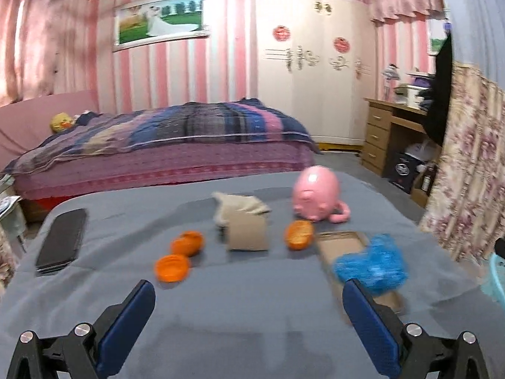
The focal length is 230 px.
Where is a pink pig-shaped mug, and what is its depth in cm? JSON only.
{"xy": [316, 199], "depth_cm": 33.6}
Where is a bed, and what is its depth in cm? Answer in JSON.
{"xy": [173, 148], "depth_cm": 111.9}
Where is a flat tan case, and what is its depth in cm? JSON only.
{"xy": [341, 241], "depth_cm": 30.9}
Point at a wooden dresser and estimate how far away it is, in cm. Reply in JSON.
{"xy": [389, 137], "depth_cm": 174.5}
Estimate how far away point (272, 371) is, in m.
0.164
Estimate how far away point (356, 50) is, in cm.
204.0
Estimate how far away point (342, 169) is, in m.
2.112
